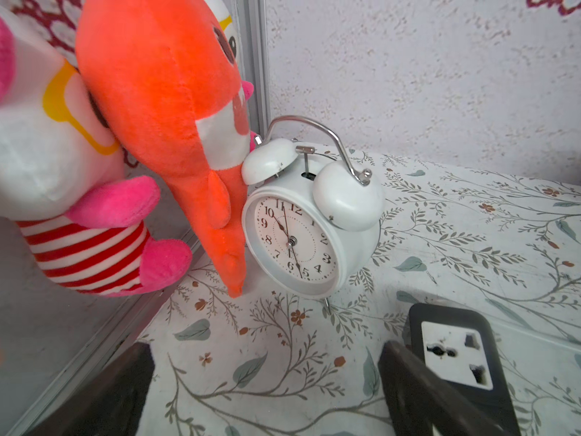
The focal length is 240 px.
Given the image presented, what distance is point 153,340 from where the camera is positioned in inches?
8.42

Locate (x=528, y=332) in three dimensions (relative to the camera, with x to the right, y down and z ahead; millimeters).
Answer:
(190, 86, 212)

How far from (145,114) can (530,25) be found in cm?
42.7

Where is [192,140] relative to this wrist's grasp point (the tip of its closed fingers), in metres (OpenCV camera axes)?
(-0.050, -0.092, 0.042)

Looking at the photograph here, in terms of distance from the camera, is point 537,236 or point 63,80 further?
point 537,236

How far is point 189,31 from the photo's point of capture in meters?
0.12

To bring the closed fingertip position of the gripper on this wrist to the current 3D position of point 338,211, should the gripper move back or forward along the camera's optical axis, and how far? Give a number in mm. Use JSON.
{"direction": "forward", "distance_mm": 58}

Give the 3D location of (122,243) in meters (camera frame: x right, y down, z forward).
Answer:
(-0.120, 0.017, 0.165)

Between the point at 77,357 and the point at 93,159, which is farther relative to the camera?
the point at 77,357

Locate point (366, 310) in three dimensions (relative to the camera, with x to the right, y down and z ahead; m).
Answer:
(0.068, 0.078, 0.227)

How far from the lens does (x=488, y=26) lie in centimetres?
31.6

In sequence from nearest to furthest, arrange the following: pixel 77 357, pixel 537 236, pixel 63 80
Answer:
pixel 63 80 < pixel 77 357 < pixel 537 236

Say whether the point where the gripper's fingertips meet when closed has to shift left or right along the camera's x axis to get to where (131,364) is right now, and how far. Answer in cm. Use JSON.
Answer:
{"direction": "left", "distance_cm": 4.6}

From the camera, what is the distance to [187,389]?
0.615 ft

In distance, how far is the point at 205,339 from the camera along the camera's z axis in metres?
0.21

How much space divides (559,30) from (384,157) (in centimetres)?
21.3

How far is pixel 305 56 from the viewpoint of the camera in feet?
1.36

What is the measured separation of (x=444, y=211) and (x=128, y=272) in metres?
0.34

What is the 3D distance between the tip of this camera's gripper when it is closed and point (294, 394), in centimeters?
11.6

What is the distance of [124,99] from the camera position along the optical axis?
121 millimetres

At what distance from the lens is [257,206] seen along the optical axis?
0.20 m

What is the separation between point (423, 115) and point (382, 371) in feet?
1.32

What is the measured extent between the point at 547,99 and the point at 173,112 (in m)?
0.45

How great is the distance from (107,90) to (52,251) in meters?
0.10

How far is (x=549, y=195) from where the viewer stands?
319mm

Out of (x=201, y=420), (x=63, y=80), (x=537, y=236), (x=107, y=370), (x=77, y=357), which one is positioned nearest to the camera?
(x=107, y=370)

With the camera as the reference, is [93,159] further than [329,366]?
No
